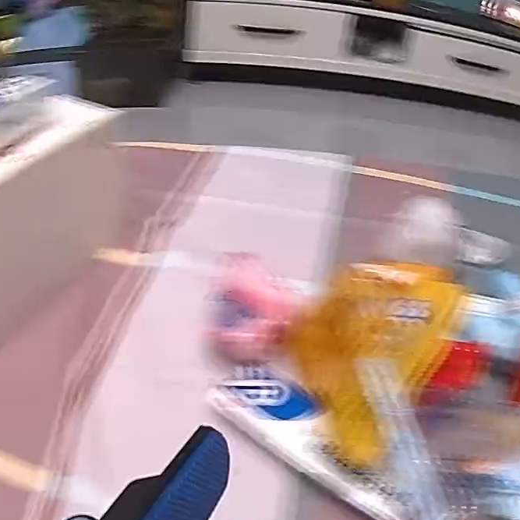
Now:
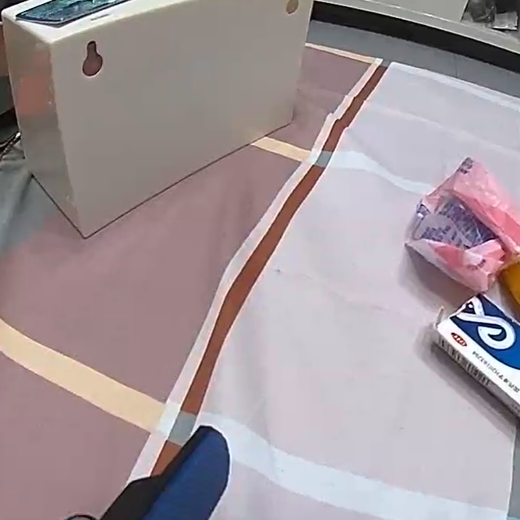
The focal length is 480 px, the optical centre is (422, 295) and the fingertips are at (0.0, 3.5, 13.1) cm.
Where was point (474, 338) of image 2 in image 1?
[251, 399]
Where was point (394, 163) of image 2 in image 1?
[204, 252]
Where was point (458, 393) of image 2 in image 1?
[234, 443]
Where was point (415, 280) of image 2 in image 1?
[211, 355]
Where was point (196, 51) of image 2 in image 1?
[30, 205]
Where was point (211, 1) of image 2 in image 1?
[31, 167]
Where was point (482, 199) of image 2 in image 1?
[251, 287]
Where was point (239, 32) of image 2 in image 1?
[58, 181]
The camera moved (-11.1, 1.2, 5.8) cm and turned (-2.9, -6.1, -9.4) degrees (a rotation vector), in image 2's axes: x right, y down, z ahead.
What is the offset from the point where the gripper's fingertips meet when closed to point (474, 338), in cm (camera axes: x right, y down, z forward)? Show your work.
Match in image 1: (251, 399)
Lens distortion: too large to triangulate
Depth ≈ 22.2 cm
Right of the camera = (x − centre x) × depth ÷ focal length = (474 − 422) × 22.2 ÷ 480 = 2.4 cm
Down from the camera = (y − centre y) × depth ÷ focal length = (338 − 295) × 22.2 ÷ 480 = 2.0 cm
Offset = (right, down, depth) − fingertips = (2.4, 2.0, 22.2) − (0.0, 3.5, 13.1) = (2.4, -1.5, 9.1) cm
Between the fingers? no
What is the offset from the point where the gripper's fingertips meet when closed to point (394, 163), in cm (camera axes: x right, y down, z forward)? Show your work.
Match in image 1: (204, 252)
Lens distortion: too large to triangulate
Depth ≈ 33.3 cm
Right of the camera ≈ -2.0 cm
Down from the camera ≈ -9.4 cm
Offset = (right, down, depth) − fingertips = (-2.0, -9.4, 33.3) − (0.0, 3.5, 13.1) = (-2.0, -12.9, 20.2) cm
Between the fingers? no
